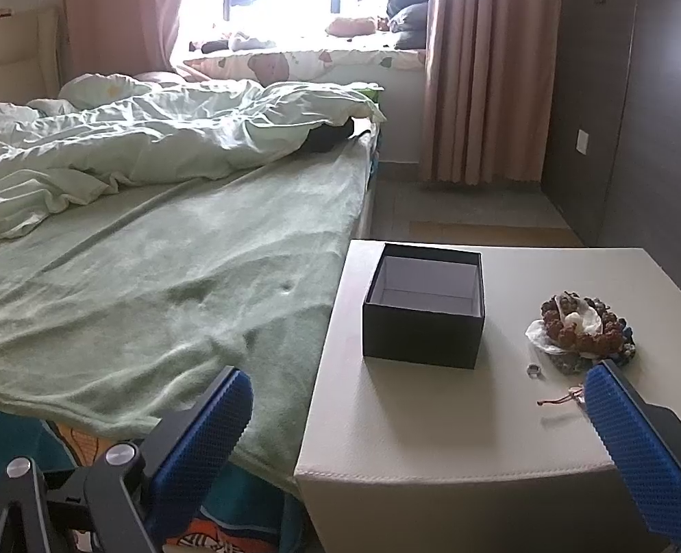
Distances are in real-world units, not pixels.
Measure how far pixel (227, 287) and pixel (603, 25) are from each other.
Roughly 1531 mm.
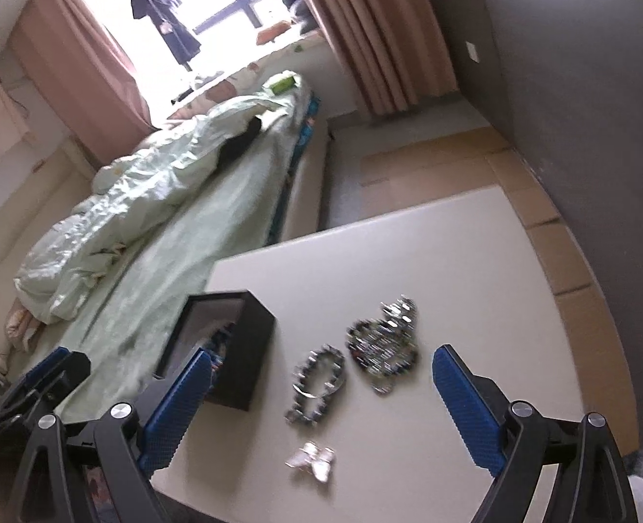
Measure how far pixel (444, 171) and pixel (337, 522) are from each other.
Roughly 1184 mm.
